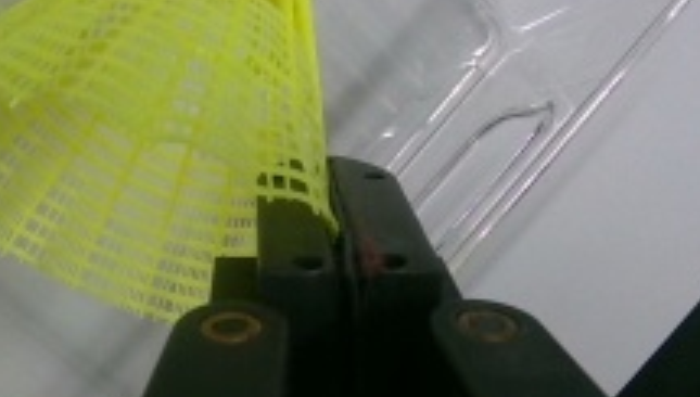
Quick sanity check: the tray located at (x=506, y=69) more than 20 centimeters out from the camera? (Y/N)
Y

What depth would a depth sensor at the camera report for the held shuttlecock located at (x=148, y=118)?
Roughly 12.4 centimeters.

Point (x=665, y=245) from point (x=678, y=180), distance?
About 2.7 centimeters.

